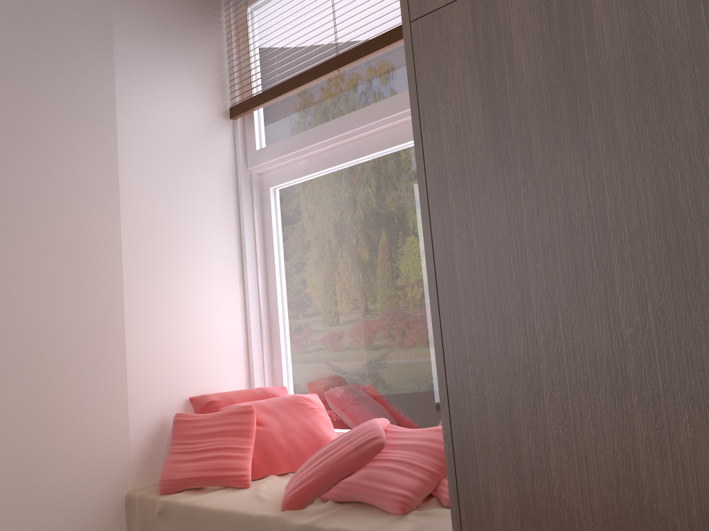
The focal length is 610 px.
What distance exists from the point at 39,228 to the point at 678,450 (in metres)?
2.13

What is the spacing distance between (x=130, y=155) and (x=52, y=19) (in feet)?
1.90

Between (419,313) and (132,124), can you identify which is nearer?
(419,313)

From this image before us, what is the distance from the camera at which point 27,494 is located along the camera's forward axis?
82.8 inches

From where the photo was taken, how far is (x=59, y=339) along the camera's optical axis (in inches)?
87.9

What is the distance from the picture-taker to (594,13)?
1.24 m

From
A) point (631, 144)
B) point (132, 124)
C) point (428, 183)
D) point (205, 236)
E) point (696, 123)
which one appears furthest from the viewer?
point (205, 236)

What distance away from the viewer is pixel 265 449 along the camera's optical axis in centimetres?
231

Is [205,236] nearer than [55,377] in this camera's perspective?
No

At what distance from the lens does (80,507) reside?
7.20ft

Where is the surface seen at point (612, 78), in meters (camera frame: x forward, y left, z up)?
(1.21, -0.51, 0.37)

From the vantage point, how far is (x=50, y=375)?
86.5 inches

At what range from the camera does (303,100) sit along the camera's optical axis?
272 centimetres

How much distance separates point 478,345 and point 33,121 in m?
1.87

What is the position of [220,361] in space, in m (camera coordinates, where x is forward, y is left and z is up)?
(2.69, 0.59, -0.42)

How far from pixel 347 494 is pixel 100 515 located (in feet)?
3.36

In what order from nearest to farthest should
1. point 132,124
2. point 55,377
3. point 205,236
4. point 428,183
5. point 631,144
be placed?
point 631,144
point 428,183
point 55,377
point 132,124
point 205,236

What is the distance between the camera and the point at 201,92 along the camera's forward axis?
282cm

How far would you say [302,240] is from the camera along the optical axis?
9.14 feet

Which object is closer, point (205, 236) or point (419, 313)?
point (419, 313)

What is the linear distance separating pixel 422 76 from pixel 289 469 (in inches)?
60.2

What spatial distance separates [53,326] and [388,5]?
5.64 ft

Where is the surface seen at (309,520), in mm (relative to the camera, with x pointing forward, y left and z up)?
(1702, 126, -709)
